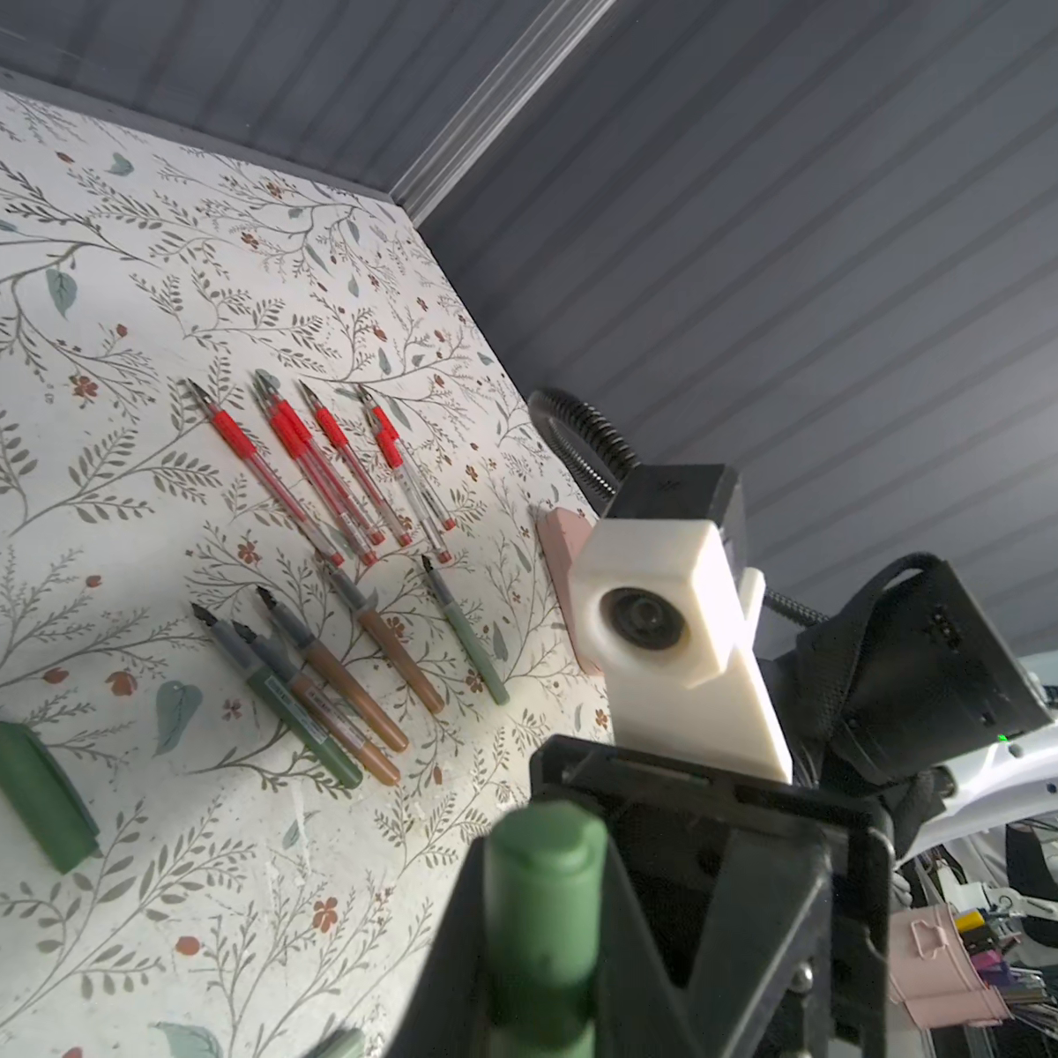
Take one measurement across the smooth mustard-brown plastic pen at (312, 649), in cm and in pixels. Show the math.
True size ≈ 12.2 cm
Opposite edges: (257, 590), (404, 749)
Size in the image = √((404 − 257)² + (749 − 590)²) = 217 px
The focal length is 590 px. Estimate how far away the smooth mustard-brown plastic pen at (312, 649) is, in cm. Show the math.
Depth = focal length × true size / size in the image = 590 × 12.2 / 217 = 33.2 cm
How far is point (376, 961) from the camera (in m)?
0.290
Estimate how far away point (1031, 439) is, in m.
0.636
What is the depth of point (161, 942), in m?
0.230
